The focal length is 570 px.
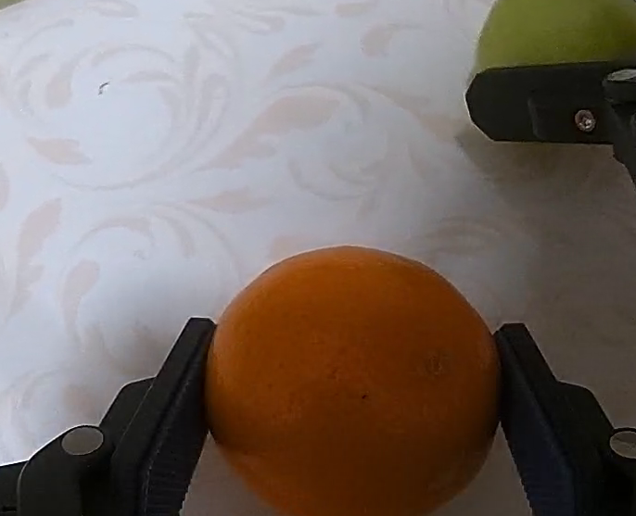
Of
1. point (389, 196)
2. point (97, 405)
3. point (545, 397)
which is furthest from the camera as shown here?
point (389, 196)

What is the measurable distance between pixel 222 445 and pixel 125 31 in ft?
0.42

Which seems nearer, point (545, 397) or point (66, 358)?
point (545, 397)

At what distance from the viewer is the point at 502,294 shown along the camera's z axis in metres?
0.15

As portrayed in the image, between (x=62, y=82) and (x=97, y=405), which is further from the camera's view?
(x=62, y=82)

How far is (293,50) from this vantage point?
0.16m

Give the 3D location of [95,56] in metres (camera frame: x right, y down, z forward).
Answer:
(-0.069, -0.059, 0.157)

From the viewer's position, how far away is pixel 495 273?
0.15m

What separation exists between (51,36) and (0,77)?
0.070ft

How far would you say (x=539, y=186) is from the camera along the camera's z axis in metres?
0.16

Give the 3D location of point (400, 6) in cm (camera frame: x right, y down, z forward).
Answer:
(2.7, -8.3, 17.4)

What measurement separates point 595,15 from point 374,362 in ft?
0.34

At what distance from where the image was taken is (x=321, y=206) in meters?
0.15

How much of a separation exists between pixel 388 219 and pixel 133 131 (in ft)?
0.24

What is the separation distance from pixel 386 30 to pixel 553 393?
5.06 inches

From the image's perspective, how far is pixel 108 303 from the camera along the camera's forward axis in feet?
0.44

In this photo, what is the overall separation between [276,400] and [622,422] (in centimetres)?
10.4

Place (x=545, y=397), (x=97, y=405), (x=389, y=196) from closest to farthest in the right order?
(x=545, y=397) → (x=97, y=405) → (x=389, y=196)

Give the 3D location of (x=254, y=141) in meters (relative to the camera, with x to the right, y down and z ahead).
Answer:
(-0.018, -0.032, 0.153)

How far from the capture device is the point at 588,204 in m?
0.16

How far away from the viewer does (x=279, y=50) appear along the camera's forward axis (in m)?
0.16

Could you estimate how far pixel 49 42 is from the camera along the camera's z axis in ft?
0.51

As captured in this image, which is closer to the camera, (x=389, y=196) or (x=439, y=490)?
(x=439, y=490)
